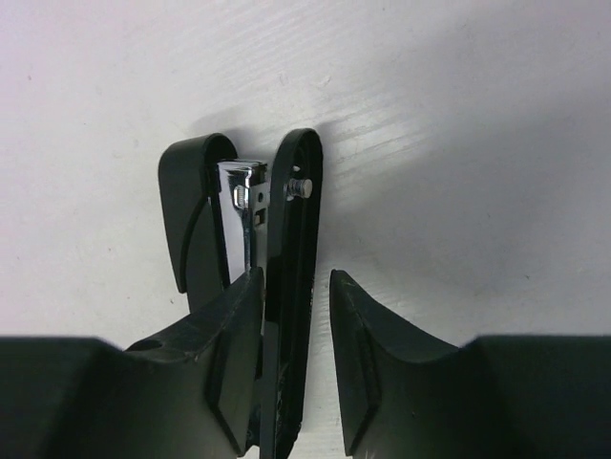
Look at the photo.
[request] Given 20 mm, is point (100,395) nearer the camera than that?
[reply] No.
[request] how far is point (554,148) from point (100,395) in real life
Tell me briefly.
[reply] Somewhere around 150 mm.
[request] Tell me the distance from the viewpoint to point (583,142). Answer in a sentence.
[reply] The depth is 127 mm.
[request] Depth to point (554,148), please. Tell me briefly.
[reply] Roughly 130 mm.
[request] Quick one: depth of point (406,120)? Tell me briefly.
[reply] Estimated at 142 mm.
